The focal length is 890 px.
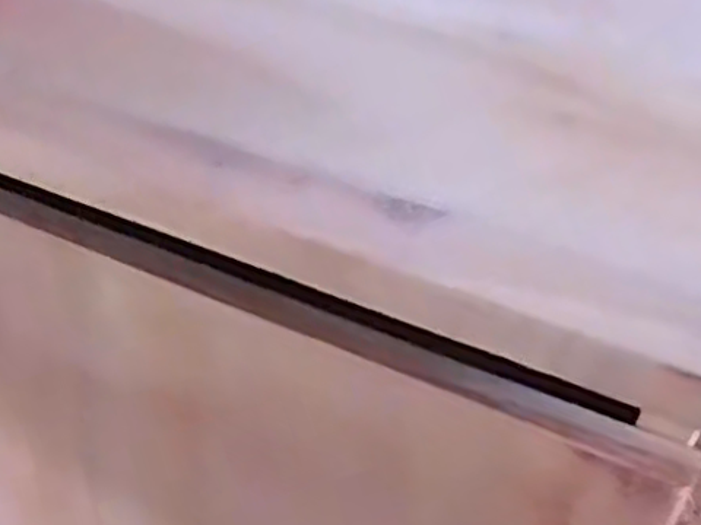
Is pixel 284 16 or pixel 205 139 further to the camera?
pixel 284 16

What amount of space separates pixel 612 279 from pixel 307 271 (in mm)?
104

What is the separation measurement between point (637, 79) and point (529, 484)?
199 mm

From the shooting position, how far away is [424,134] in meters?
0.40

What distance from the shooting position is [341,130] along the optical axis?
39.9 centimetres

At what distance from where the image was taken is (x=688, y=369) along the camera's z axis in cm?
29.5

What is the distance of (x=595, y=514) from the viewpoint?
361mm

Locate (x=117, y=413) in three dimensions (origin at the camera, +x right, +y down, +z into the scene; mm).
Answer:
(-129, 83, 478)

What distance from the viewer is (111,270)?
0.42 metres

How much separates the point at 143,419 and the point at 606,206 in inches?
9.94

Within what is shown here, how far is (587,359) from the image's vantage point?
0.30 metres

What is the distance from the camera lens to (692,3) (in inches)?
21.11

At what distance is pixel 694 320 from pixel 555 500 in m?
0.10

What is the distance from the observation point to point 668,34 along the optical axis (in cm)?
50.1

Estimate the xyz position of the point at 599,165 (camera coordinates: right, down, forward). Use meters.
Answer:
(0.095, -0.036, 0.393)

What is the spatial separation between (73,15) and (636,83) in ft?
0.94

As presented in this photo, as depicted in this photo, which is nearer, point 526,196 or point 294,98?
point 526,196

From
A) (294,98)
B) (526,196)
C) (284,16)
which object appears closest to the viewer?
(526,196)

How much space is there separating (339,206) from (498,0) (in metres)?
0.24

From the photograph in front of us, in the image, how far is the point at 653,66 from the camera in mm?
471

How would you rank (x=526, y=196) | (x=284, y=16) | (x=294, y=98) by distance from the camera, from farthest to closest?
(x=284, y=16), (x=294, y=98), (x=526, y=196)

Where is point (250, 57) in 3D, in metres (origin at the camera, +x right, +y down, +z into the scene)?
(-0.051, -0.099, 0.453)
